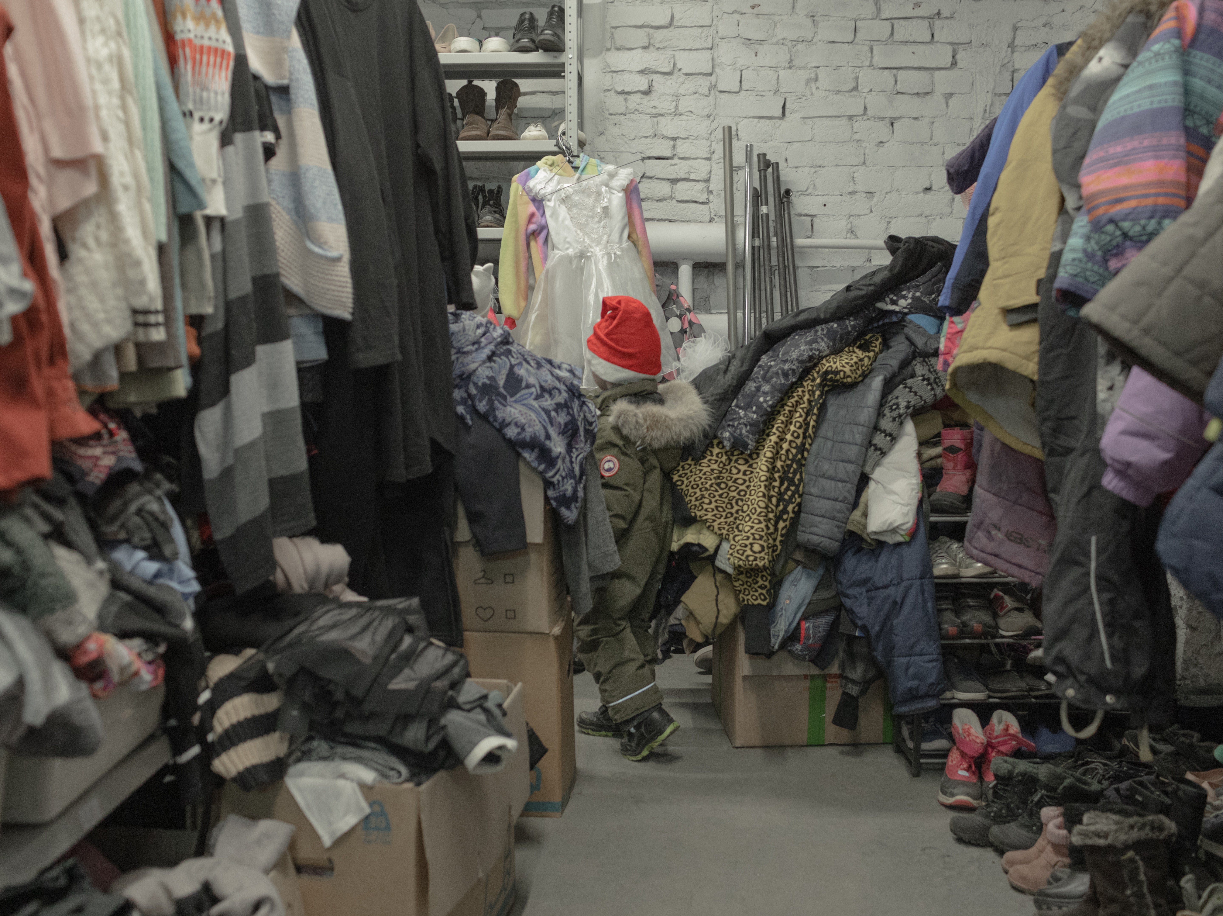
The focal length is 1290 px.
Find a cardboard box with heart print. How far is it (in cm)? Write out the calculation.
Position in the image: (514, 571)
Edge pixels: (499, 631), (536, 473)
Size in pixels = sqrt((536 - 499)^2 + (631 - 473)^2) = 162 px
True size: about 34.6 cm
Depth = focal length * true size / size in pixels = 1290 * 34.6 / 162 = 275.5 cm
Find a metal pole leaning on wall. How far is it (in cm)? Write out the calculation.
Position in the image: (729, 230)
Edge pixels: (727, 125), (731, 348)
Size in pixels = sqrt((731 - 727)^2 + (348 - 125)^2) = 223 px
True size: about 68.7 cm
Depth = focal length * true size / size in pixels = 1290 * 68.7 / 223 = 397.4 cm
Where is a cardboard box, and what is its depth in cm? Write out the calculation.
Position in the image: (539, 702)
Edge pixels: (520, 634), (564, 810)
Size in pixels = sqrt((564 - 520)^2 + (810 - 634)^2) = 181 px
True size: about 39.3 cm
Depth = focal length * true size / size in pixels = 1290 * 39.3 / 181 = 280.1 cm
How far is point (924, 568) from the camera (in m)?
3.000
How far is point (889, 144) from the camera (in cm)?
414.0
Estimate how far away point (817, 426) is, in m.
3.110
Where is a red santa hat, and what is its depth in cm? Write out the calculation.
Position in the image: (624, 342)
Edge pixels: (621, 296), (626, 382)
Size in pixels = sqrt((626 - 621)^2 + (382 - 296)^2) = 86 px
True size: about 21.2 cm
Depth = focal length * true size / size in pixels = 1290 * 21.2 / 86 = 318.0 cm
